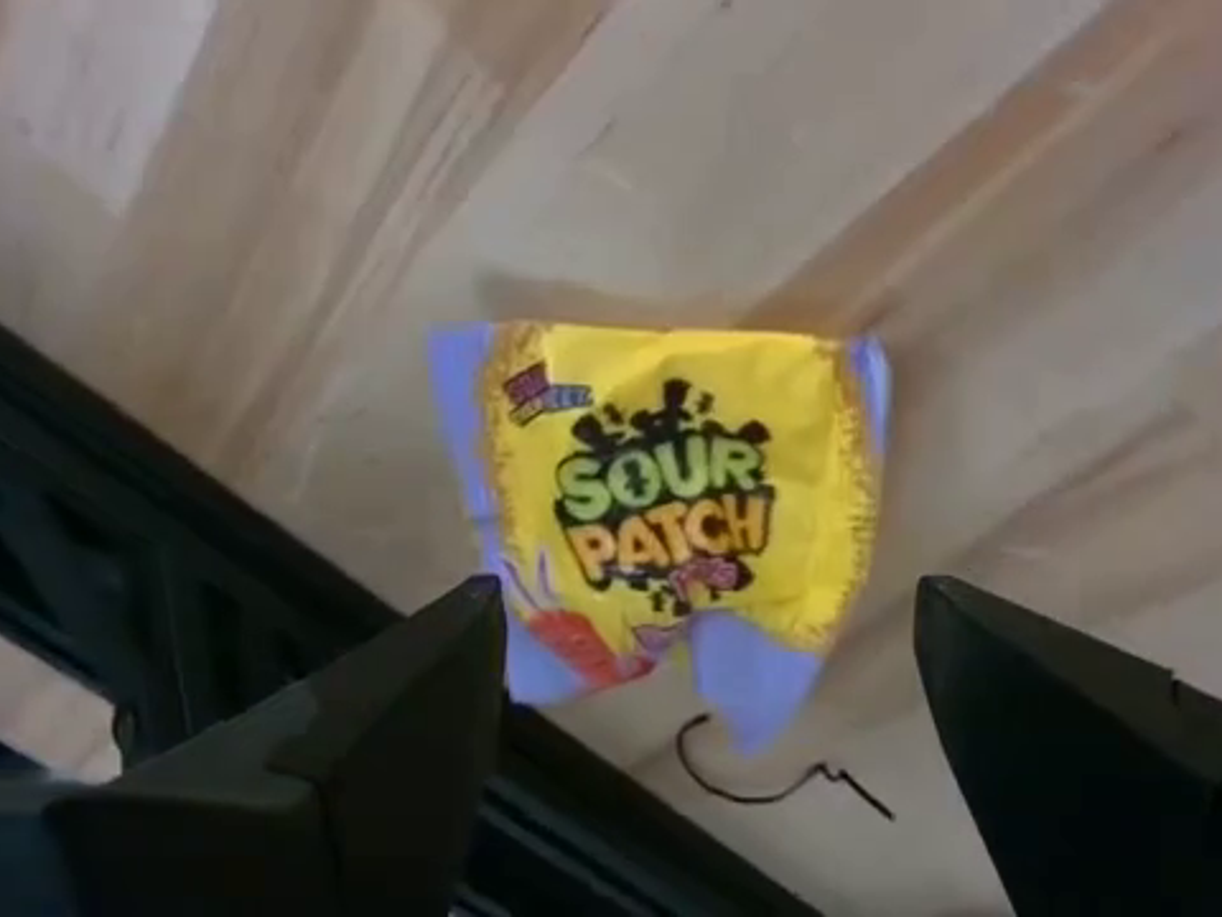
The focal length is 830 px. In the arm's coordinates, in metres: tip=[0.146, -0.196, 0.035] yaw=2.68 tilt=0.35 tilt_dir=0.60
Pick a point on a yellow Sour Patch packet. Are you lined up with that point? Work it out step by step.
Yellow Sour Patch packet: at (670, 520)
Spot straight below the gripper: (734, 467)
Error right in the picture ≈ -0.010 m
Error up in the picture ≈ -0.012 m
Picture right, in the arm's axes = (cos(yaw), sin(yaw)) = (cos(2.68), sin(2.68)) = (-0.895, 0.445)
Picture up, in the arm's axes = (-sin(yaw), cos(yaw)) = (-0.445, -0.895)
Move = error right × picture right + error up × picture up = -0.010 × (-0.895, 0.445) + (-0.012) × (-0.445, -0.895) = (0.014, 0.006) m
New position = tip + move = (0.146, -0.196) + (0.014, 0.006) = (0.160, -0.190) m
Length of the move = √(0.014² + 0.006²) = 0.015 m
Lined up (within 0.02 m)? 0.015 < 0.02, so yes
